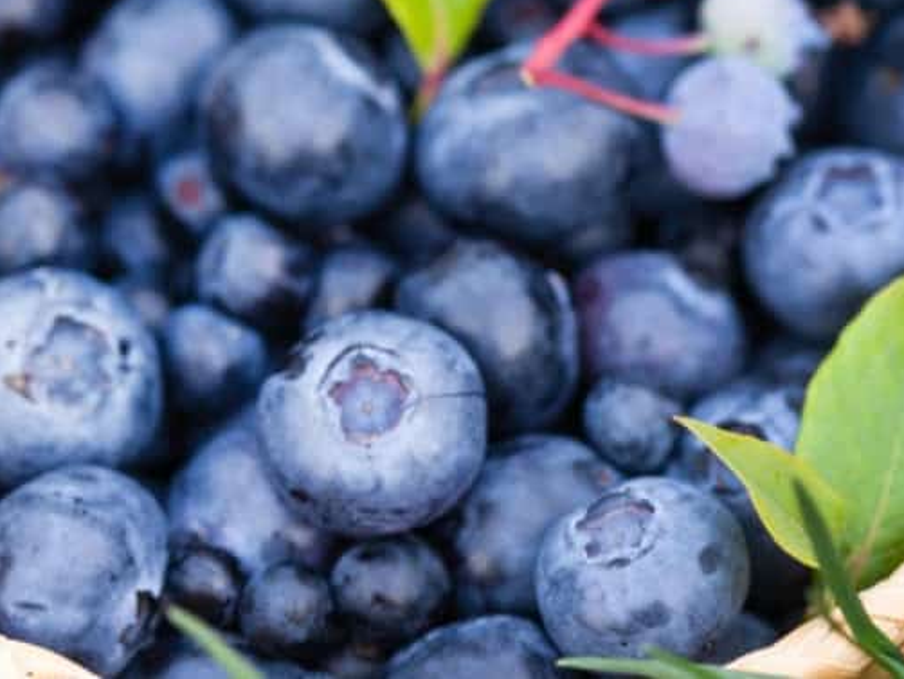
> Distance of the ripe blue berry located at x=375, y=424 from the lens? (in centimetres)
~17.2 cm
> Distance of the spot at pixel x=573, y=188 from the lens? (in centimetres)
~18.6 cm
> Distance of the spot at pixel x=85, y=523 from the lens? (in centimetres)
~17.3 cm
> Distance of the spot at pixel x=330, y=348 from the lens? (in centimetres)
~17.5 cm
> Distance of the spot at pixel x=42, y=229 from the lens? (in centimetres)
~19.0 cm
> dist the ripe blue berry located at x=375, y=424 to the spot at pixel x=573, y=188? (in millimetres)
~26 mm
